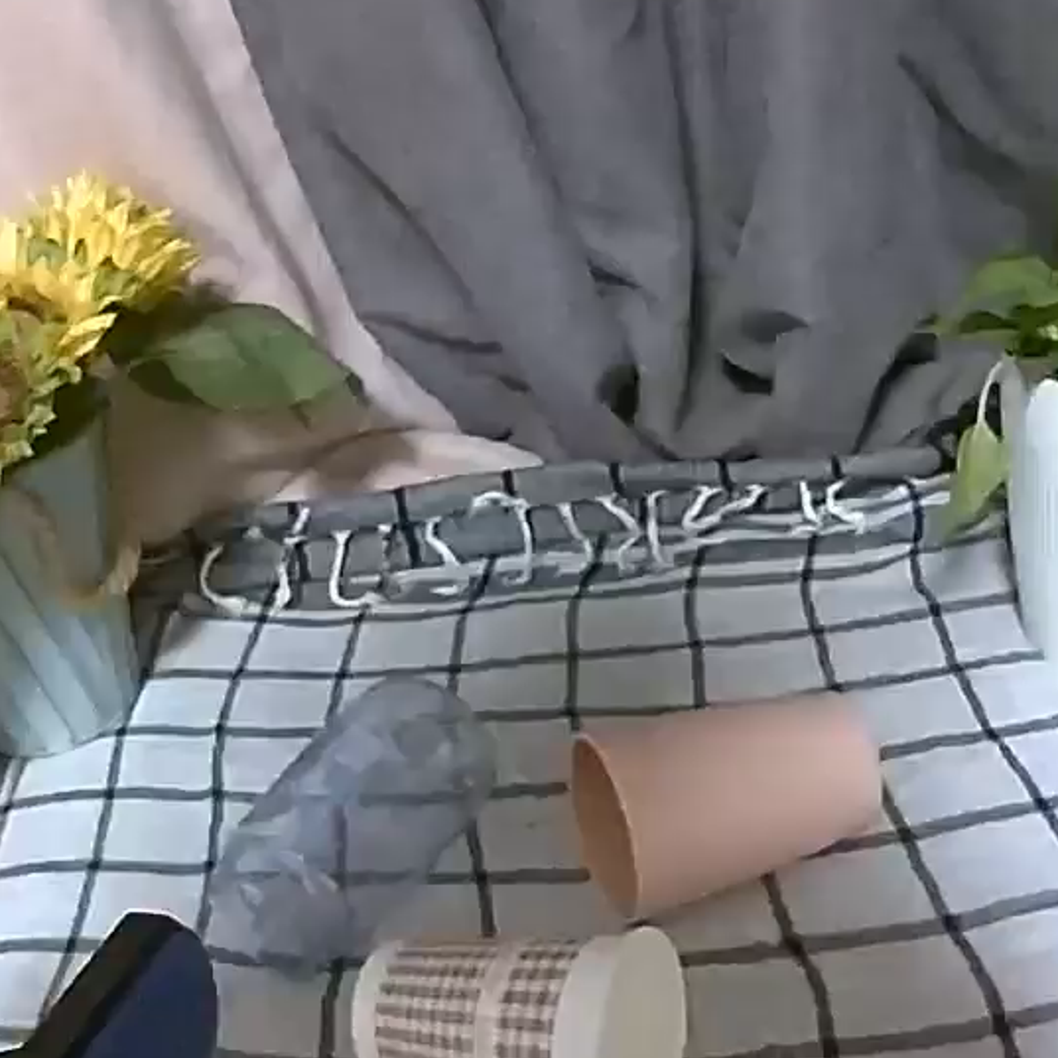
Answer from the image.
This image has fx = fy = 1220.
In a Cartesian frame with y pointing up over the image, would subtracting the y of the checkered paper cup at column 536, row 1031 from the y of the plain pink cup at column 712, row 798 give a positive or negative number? positive
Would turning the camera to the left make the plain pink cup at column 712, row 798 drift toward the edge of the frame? yes
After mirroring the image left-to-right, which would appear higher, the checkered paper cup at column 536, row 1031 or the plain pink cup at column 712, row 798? the plain pink cup
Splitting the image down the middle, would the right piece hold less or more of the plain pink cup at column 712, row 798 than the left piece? more
